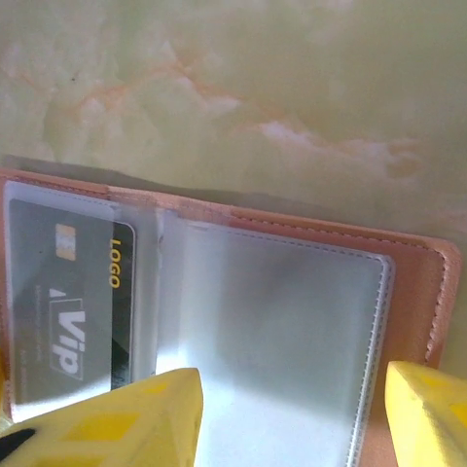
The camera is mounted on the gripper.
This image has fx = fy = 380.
The sideways and vertical offset from the gripper's axis to the card holder at pixel <290, 311> is 0.1 centimeters to the left and 0.9 centimeters up.
Measured against the claw, the black VIP credit card at pixel <72, 260> lies left.
Measured along the approach axis, the fingertips are short of the black VIP credit card at pixel <72, 260> by 4.0 centimeters.
In the eye-in-hand camera, the up/down gap between the gripper's aim and the black VIP credit card at pixel <72, 260> is 1.2 centimeters up.
The photo places the card holder at pixel <290, 311> at a depth of 10.4 centimeters.
